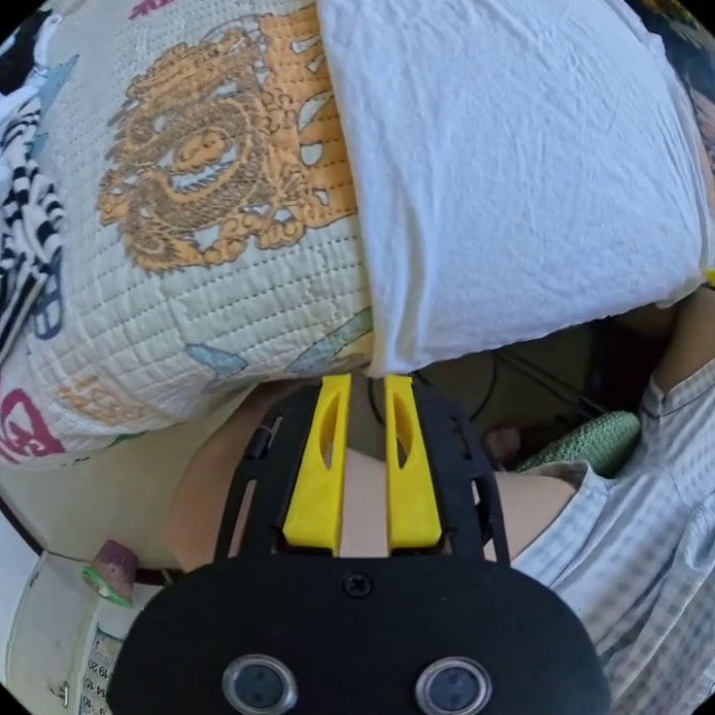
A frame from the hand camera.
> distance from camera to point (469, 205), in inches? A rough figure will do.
6 in.
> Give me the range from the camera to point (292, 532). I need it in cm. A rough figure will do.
6 cm.
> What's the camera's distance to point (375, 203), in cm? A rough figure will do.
14 cm.
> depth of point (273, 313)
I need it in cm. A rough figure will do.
16 cm.
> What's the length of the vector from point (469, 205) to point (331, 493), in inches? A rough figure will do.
7 in.
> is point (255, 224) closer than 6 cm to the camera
No.
